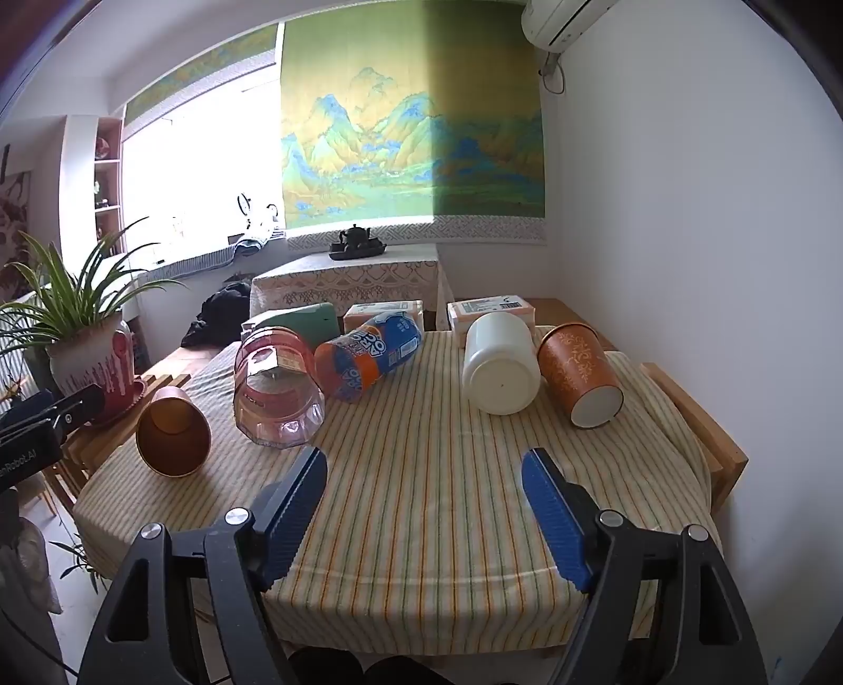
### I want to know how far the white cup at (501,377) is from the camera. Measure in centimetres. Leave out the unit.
27.5

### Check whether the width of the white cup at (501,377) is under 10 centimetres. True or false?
true

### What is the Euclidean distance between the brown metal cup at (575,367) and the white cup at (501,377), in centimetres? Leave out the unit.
6.6

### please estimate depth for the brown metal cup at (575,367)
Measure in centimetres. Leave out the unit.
26.0

